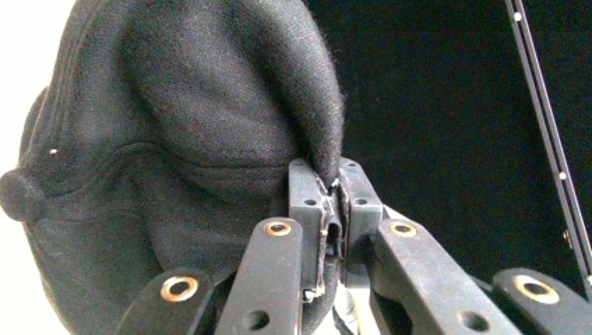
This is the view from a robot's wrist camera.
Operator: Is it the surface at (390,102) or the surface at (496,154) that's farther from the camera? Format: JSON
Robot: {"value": "surface at (390,102)"}
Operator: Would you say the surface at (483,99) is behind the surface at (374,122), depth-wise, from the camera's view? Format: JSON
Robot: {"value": false}
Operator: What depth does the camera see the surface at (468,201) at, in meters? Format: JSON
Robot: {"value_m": 1.22}
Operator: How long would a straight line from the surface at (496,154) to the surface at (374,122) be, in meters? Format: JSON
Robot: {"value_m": 0.51}
